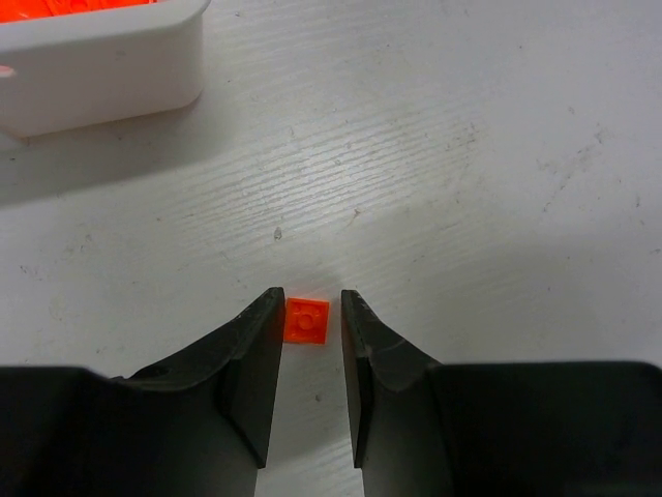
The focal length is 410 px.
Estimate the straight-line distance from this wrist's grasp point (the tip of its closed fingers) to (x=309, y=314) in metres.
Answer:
0.007

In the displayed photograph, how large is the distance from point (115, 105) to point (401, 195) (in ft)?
0.36

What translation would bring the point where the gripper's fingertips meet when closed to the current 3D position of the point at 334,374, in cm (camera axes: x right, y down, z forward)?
(0.6, 3.0, 0.7)

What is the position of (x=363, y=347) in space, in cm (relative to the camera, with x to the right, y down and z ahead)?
(0.7, 2.1, 9.0)

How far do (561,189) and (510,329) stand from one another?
0.07 meters

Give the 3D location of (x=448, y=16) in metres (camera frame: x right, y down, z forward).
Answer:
(0.051, -0.105, 0.177)

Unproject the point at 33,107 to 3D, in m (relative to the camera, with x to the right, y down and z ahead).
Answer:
(-0.089, -0.043, 0.118)

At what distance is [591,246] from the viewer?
18.0 cm

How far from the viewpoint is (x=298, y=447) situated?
0.15 m

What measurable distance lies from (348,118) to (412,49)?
44mm

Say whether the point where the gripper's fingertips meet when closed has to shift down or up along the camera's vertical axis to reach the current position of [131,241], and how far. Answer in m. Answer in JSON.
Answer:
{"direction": "up", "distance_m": 0.021}

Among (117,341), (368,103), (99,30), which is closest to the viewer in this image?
(99,30)

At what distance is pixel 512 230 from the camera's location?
174 mm

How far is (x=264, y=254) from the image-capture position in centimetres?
15.5

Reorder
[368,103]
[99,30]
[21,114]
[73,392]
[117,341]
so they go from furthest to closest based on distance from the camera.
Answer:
[368,103] → [117,341] → [21,114] → [99,30] → [73,392]

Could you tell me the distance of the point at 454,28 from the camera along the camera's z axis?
0.18 m

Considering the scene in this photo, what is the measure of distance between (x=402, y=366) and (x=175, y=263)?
103 millimetres

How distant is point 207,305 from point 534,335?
13.5 cm

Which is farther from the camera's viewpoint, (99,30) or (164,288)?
(164,288)

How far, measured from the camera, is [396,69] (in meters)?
0.17

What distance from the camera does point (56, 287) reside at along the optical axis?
14.2 cm

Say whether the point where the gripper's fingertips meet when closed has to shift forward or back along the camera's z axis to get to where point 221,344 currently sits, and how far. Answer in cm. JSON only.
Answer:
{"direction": "back", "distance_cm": 5.7}

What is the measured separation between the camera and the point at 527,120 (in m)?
0.18

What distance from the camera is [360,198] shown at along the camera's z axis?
0.537 feet

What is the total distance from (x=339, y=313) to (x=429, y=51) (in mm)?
119

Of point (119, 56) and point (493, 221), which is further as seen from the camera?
point (493, 221)

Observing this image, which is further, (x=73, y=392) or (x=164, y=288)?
(x=164, y=288)
